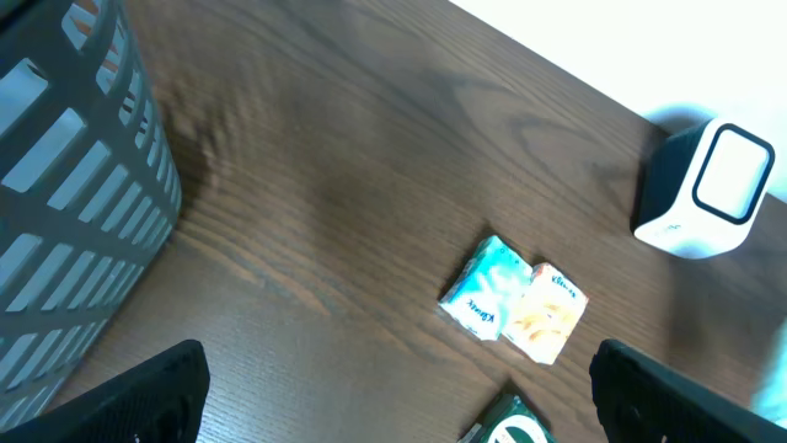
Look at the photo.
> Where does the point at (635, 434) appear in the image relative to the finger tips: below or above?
Below.
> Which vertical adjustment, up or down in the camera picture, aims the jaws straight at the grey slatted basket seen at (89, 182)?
up
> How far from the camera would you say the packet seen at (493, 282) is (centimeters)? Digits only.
33.2
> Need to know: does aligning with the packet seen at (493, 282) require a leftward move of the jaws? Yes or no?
No.
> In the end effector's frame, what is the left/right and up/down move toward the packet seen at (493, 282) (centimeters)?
right by 8.1, down by 11.9
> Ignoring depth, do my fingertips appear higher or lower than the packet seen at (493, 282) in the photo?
Lower.
